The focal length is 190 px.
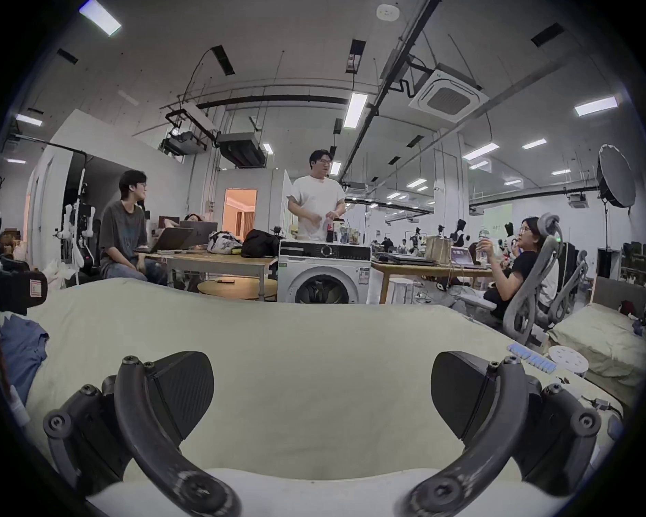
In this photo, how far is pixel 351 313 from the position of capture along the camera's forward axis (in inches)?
31.54

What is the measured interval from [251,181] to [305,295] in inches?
221.58

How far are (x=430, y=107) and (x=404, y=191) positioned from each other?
5920mm

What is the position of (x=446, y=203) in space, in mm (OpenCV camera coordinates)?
(3953, -1769, 5297)

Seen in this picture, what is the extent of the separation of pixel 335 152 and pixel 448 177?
4896 mm

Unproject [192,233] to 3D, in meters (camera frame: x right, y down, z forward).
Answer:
(-0.937, -0.181, 1.198)

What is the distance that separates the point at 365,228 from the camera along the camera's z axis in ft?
27.143

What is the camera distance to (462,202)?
5.185 metres

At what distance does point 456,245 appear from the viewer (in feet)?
10.915

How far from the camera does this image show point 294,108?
5013 mm

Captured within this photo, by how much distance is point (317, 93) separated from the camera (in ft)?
12.609

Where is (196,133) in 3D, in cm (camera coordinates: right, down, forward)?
(-372.8, -369.9, 417.9)

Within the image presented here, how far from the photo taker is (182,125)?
355.6 cm

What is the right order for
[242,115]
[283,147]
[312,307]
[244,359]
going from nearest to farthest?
[244,359]
[312,307]
[242,115]
[283,147]

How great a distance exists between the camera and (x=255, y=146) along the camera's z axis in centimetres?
453.9

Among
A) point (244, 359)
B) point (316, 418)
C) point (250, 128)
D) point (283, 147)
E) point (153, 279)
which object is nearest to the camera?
point (316, 418)

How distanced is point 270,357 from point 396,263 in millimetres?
1040

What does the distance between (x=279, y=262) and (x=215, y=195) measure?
580.0 cm

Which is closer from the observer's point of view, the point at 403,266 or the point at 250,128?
the point at 403,266

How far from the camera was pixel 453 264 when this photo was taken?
1.289m

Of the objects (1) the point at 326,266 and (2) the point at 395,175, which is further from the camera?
(2) the point at 395,175

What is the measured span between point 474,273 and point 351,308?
1.167 meters

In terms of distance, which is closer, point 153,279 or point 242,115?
point 153,279
